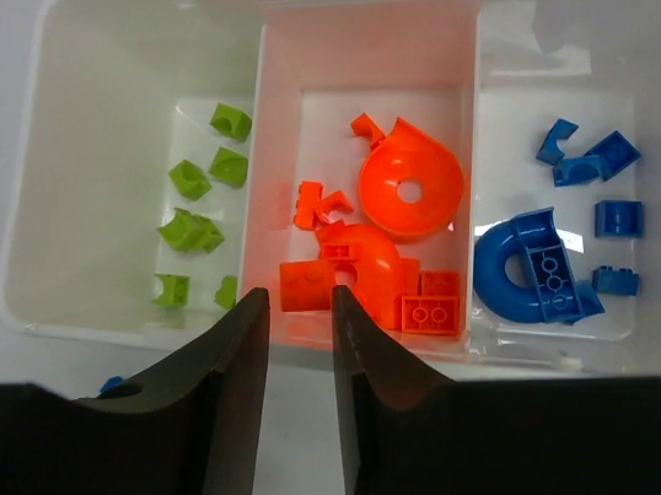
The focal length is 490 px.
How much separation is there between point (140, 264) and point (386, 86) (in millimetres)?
160

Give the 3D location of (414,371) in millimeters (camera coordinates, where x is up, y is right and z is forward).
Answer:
(-21, 14, 82)

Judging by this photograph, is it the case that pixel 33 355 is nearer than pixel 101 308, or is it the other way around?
pixel 101 308

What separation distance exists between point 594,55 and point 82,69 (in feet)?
0.733

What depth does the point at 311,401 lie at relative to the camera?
0.248 metres

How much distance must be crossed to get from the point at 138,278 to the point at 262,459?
11.5cm

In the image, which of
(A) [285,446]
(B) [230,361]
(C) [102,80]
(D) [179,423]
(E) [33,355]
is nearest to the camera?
(D) [179,423]

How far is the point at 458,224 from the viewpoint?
0.714ft

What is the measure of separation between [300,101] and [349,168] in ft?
0.149

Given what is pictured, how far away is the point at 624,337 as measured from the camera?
0.220m

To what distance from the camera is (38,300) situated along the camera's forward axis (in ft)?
0.637

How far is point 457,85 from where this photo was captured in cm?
23.9

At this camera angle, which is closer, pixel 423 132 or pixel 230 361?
pixel 230 361

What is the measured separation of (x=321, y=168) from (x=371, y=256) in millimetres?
60

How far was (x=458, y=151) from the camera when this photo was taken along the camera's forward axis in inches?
9.34

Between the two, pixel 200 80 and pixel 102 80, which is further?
pixel 200 80

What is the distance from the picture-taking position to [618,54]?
202 mm

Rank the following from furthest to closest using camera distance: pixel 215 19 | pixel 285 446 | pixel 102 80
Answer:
pixel 285 446, pixel 102 80, pixel 215 19

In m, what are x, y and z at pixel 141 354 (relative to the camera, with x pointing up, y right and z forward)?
(-0.060, -0.106, 0.270)

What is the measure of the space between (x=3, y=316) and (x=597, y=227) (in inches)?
9.93

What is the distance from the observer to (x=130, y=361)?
0.888ft

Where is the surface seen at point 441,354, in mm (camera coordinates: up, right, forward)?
(-39, 41, 180)

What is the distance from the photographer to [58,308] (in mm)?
200
